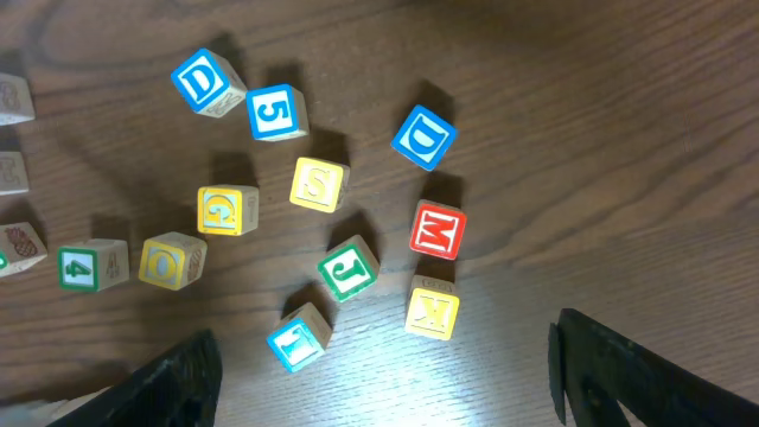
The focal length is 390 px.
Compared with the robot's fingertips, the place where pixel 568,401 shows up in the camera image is lower.
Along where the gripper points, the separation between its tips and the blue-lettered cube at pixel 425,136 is 16.1 cm.
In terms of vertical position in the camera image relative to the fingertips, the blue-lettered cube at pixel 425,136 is further up.
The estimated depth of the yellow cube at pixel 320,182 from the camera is 24.4 cm.
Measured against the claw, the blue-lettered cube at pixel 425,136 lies right.
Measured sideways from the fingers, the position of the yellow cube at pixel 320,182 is 3.6 cm to the left.
